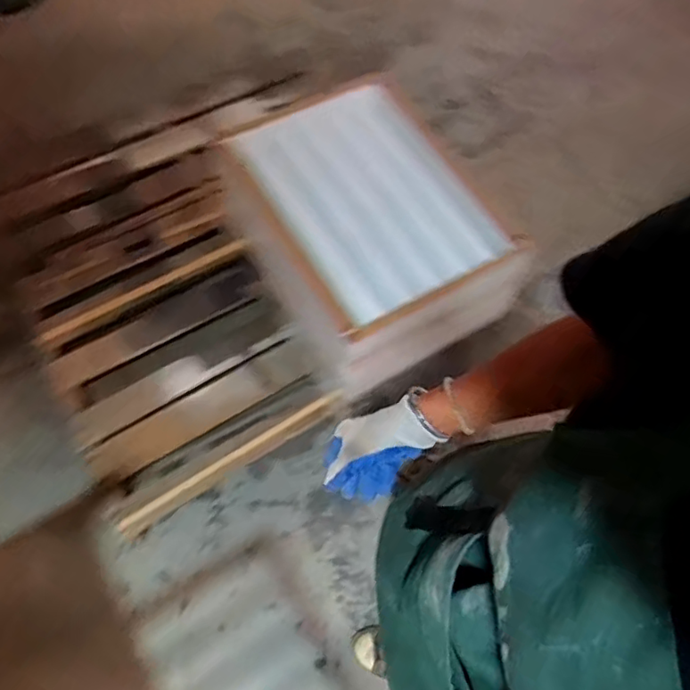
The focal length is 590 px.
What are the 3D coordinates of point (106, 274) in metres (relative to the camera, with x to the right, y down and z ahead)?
(-0.642, -0.191, 1.596)

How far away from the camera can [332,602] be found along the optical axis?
1.38m

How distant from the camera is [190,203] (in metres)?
1.65

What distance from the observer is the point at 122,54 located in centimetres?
201.5

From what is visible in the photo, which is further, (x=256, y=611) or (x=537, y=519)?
(x=256, y=611)

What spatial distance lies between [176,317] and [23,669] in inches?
35.94

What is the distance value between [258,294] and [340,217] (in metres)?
0.40

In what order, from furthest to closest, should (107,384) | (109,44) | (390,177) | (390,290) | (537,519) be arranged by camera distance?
(109,44)
(107,384)
(390,177)
(390,290)
(537,519)

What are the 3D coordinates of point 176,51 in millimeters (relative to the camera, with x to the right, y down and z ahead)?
(-588, -1022, 2060)

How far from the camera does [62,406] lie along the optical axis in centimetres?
152.7

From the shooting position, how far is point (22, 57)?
1880 mm

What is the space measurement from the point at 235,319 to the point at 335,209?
18.52 inches

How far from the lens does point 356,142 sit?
1.36 meters

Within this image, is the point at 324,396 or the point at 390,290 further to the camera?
the point at 324,396

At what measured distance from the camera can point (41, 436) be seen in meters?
1.67

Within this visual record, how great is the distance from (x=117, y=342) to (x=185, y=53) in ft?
3.69

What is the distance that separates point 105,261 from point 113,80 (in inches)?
32.73

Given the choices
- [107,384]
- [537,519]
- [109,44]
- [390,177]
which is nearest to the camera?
[537,519]

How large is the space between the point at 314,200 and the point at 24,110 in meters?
1.23

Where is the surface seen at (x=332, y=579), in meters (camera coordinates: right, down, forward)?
(-0.028, 0.553, 1.400)

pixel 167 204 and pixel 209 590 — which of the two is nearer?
pixel 209 590

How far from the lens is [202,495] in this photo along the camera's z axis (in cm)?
144.2

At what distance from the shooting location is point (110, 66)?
6.591ft
